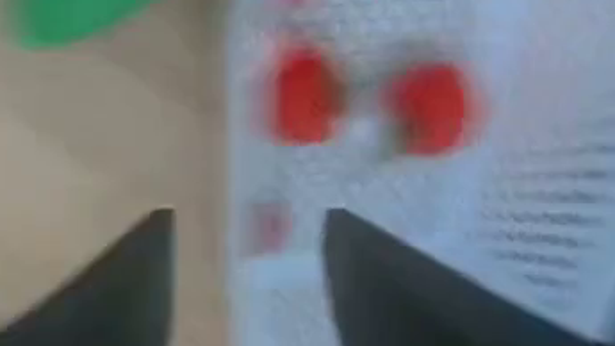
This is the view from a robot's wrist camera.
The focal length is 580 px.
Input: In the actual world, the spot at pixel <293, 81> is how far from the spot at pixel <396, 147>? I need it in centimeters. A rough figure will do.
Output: 8 cm
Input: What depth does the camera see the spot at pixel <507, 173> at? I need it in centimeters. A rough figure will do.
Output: 29 cm
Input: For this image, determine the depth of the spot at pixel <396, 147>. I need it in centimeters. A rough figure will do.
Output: 29 cm
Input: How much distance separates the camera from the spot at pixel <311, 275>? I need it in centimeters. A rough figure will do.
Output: 31 cm
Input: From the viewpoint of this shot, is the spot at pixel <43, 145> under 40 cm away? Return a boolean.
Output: true
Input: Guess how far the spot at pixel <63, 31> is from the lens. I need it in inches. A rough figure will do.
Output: 7 in
